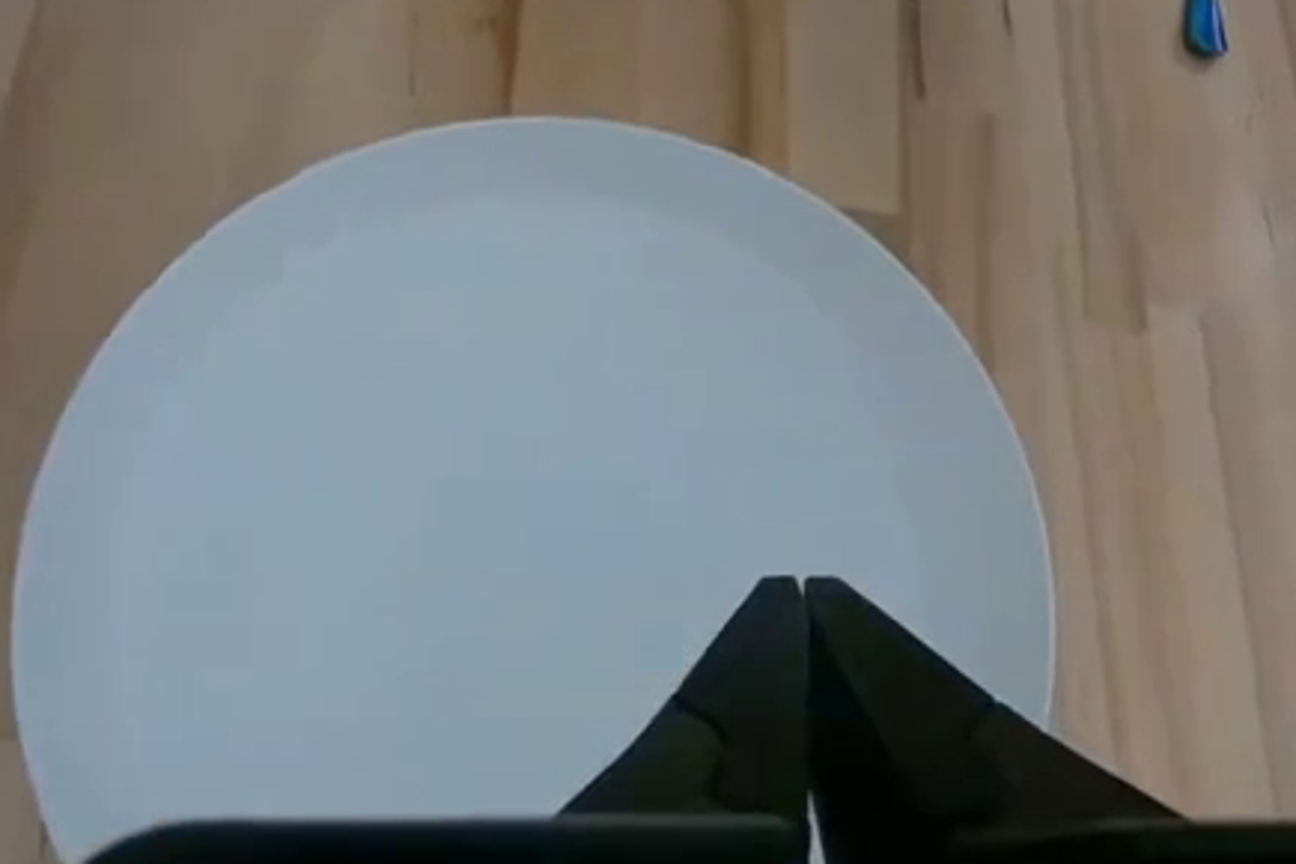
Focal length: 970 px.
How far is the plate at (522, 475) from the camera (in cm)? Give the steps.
True size ≈ 25.7 cm
Edges: (20, 552), (989, 385)
Size in pixels = √((989 - 20)² + (552 - 385)²) = 983 px
Distance = focal length × true size / size in pixels = 970 × 25.7 / 983 = 25.4 cm
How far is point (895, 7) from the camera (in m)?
0.367
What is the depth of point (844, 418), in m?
0.298
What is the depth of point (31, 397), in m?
0.251
